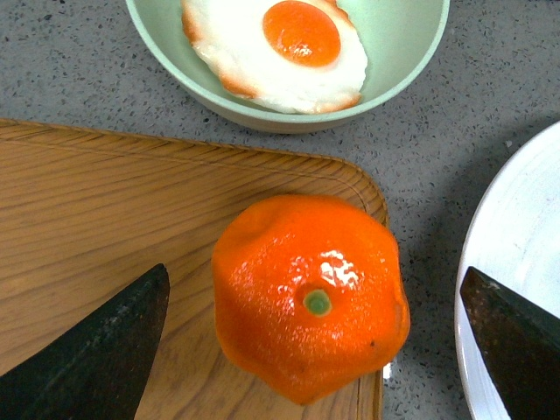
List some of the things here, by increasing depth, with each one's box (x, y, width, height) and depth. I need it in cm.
- orange tomato: [212, 195, 198, 209]; 9.8 cm
- brown wooden tray: [0, 120, 388, 300]; 15.6 cm
- white plate: [455, 122, 105, 298]; 15.8 cm
- fried egg: [181, 0, 187, 114]; 16.3 cm
- green bowl: [127, 0, 323, 134]; 16.3 cm

